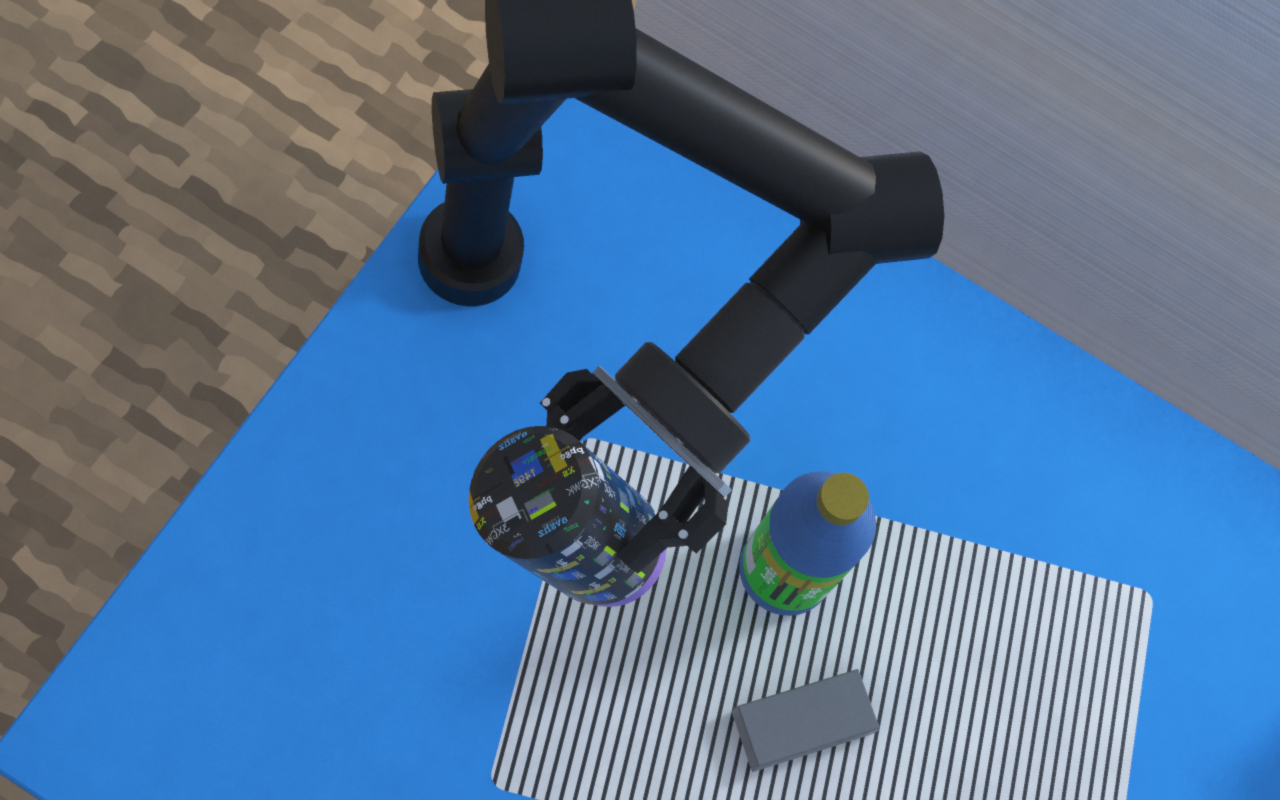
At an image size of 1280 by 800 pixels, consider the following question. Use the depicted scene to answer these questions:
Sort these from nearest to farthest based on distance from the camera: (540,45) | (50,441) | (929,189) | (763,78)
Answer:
(540,45) < (929,189) < (763,78) < (50,441)

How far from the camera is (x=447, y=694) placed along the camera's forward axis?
123.6 cm

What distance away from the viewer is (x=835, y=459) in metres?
1.333

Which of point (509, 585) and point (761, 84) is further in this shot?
point (761, 84)

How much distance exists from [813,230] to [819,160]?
0.151 feet

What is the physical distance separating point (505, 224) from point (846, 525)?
32.0 cm

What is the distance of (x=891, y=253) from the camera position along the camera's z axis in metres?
0.974

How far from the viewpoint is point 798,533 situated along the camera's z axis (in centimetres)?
116.9

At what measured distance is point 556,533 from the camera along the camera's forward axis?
0.909 m

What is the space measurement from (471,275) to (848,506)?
332 millimetres

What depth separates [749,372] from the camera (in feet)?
3.169

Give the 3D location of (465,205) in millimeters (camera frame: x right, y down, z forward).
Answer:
(-114, -127, 1220)

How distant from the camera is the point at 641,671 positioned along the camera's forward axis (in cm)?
125.9

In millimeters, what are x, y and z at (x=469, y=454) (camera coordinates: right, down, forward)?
(-118, 38, 1296)

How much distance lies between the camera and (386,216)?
2.376m

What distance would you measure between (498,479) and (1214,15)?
715mm

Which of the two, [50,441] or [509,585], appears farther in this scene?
[50,441]
